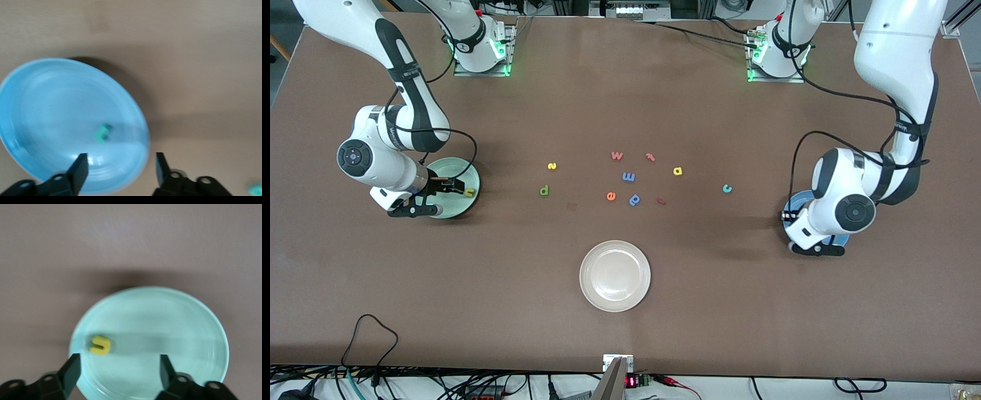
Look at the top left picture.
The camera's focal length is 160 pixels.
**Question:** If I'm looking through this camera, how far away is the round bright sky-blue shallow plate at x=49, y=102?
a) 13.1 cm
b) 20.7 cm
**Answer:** b

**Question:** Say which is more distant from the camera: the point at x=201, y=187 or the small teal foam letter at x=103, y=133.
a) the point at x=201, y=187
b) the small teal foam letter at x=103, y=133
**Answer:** b

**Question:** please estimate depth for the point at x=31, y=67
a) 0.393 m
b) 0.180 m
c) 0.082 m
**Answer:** b

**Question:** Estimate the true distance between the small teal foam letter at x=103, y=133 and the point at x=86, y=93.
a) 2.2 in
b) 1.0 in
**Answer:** a

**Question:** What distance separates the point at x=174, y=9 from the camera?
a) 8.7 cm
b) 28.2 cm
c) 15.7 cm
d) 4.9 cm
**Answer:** c

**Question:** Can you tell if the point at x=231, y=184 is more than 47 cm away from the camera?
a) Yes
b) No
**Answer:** b

